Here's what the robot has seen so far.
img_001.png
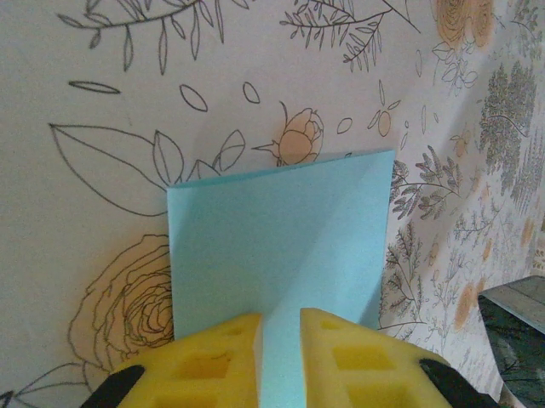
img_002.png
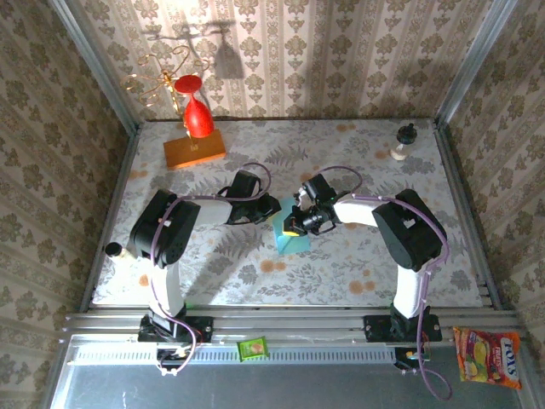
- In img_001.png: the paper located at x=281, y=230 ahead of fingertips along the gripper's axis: 0.5 inches
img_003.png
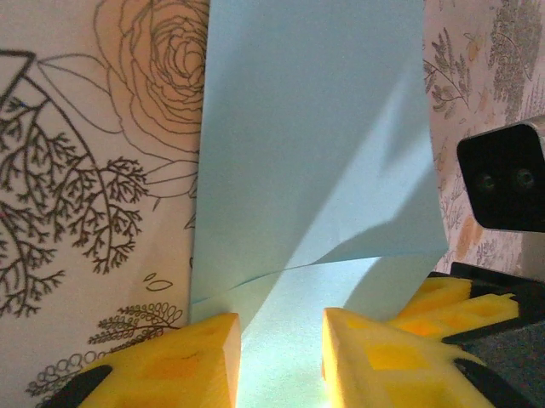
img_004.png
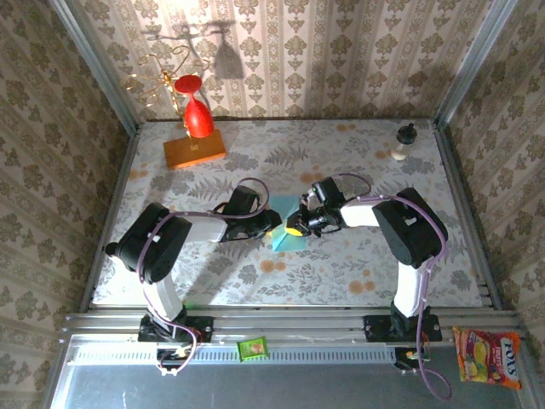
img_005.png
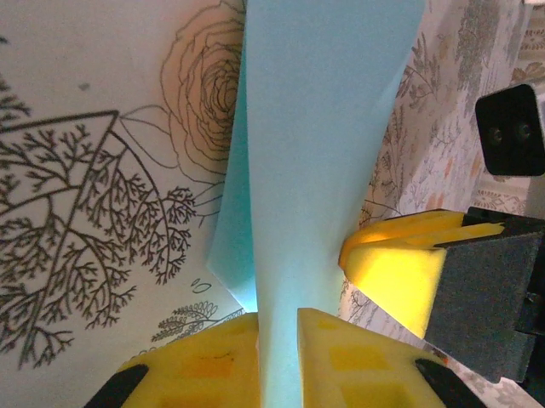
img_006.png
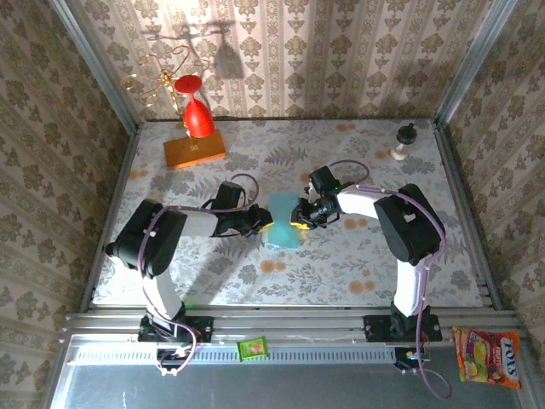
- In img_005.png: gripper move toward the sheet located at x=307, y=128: Right: 0.3 inches, up: 1.9 inches, forward: 1.5 inches
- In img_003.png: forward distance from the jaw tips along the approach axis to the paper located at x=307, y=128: 0.9 inches
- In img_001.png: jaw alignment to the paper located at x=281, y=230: Left: 0.0 inches, up: 0.9 inches
